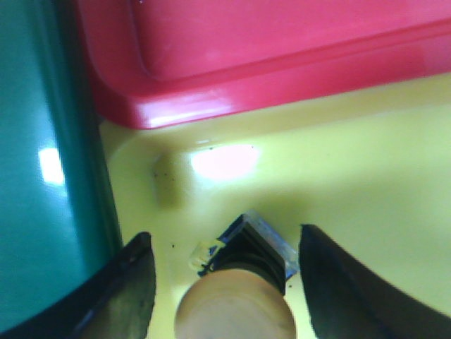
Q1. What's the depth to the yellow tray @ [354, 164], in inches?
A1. 6.7

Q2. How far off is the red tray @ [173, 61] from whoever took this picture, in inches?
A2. 7.0

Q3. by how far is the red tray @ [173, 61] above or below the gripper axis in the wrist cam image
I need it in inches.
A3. up 2.2

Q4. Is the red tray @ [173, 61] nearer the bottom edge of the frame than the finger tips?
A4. no

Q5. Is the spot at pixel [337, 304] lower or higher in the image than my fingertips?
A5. lower

